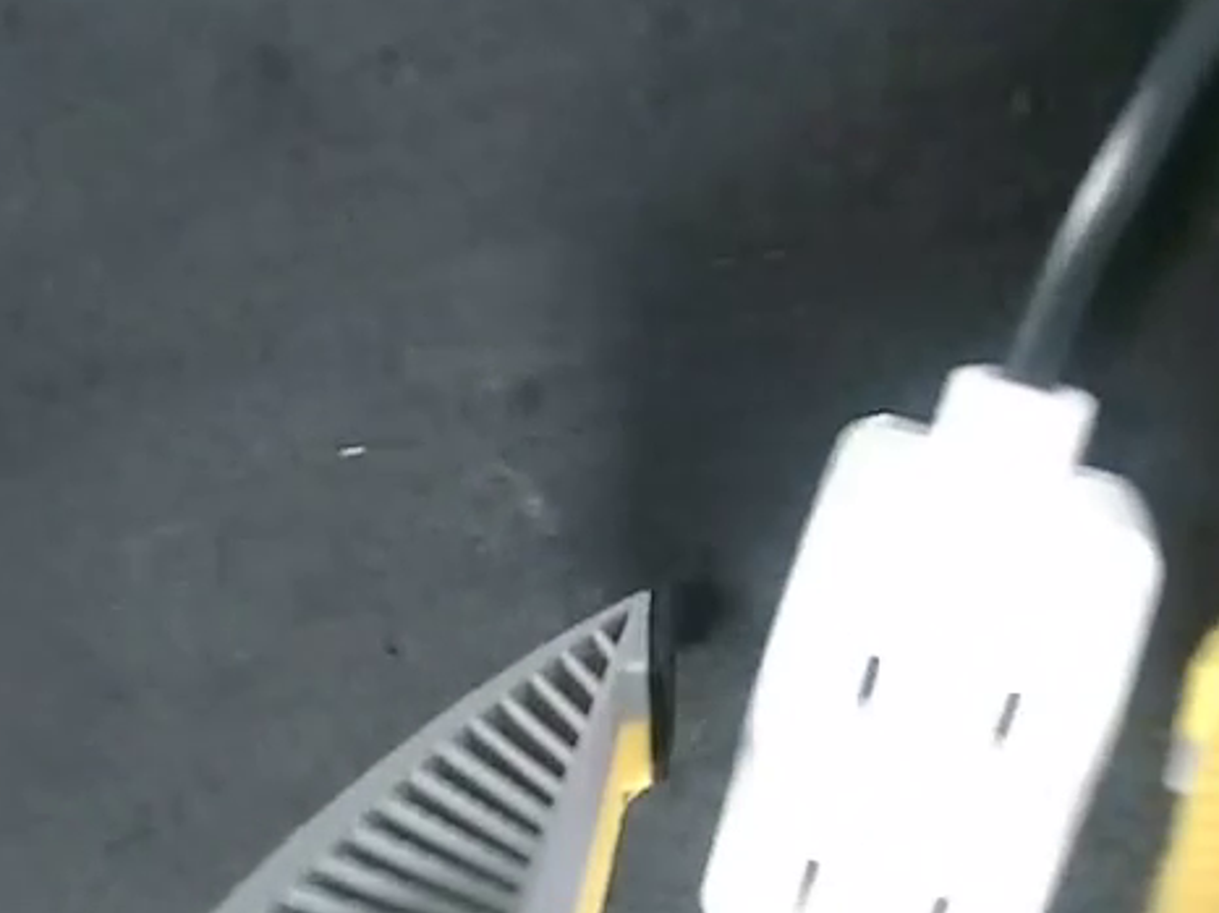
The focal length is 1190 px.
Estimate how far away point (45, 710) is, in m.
0.140
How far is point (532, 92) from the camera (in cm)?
10.6
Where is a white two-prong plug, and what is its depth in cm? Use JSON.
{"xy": [966, 613], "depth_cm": 9.5}
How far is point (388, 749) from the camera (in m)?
0.133
